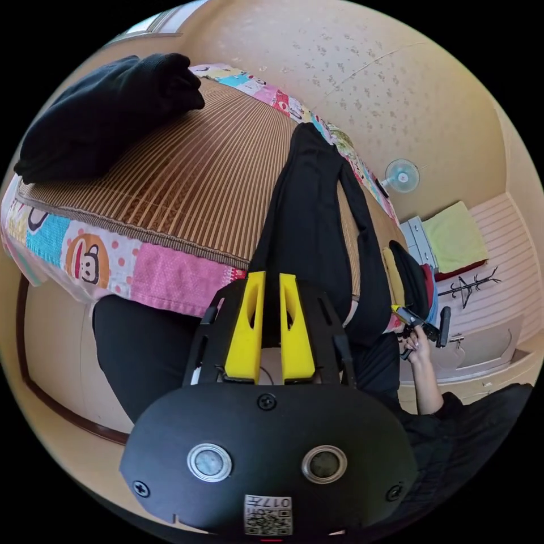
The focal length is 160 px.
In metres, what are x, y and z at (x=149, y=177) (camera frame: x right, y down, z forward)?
(-0.205, -0.164, 0.179)

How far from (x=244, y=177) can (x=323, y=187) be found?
313mm

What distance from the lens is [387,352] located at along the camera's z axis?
500 mm

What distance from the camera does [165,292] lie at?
17.9 cm

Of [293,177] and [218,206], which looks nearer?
[218,206]

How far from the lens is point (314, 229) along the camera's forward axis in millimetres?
370

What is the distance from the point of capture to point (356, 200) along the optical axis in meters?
0.646

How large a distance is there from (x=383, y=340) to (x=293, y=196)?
635 millimetres

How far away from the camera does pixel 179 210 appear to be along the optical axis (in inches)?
7.98

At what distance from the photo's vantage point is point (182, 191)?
21.1 cm

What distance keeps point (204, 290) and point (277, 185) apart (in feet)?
0.942

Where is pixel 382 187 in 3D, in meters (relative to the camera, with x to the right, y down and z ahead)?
(1.175, -0.978, 1.331)

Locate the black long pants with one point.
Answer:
[306, 227]

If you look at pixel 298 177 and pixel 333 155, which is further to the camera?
pixel 333 155

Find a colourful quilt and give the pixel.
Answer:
[170,277]

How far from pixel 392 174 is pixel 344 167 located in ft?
3.691

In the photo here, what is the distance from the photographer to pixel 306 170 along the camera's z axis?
1.503 feet

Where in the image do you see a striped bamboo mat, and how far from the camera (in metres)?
(186, 170), 0.221 metres

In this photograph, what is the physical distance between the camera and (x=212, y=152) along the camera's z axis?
0.865 feet

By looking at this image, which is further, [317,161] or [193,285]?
[317,161]

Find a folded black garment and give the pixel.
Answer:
(107, 107)
